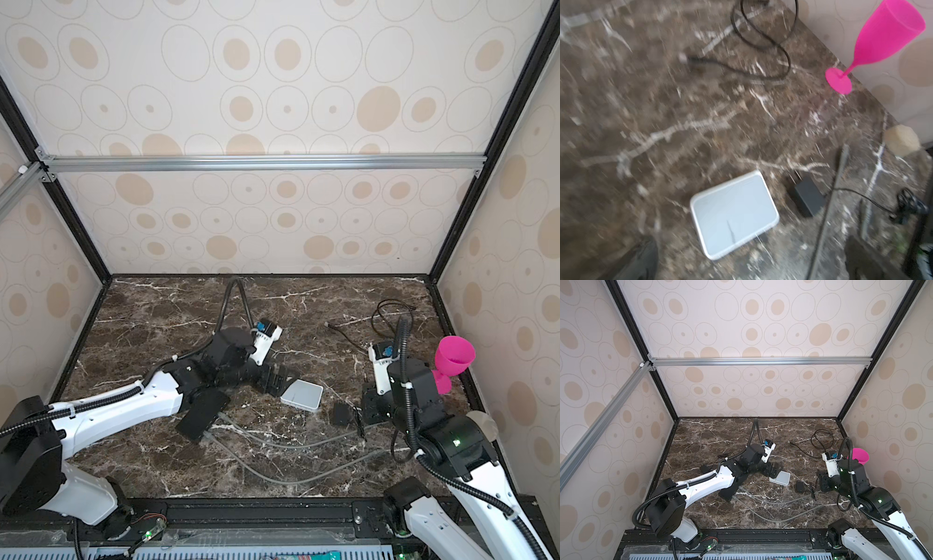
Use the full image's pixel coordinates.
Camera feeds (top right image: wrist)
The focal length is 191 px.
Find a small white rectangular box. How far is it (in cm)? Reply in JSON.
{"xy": [734, 216], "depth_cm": 24.0}
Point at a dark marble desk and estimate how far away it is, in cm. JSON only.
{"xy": [569, 121], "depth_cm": 24.3}
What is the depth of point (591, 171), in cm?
23.0
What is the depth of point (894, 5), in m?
0.339
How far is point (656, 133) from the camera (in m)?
0.273
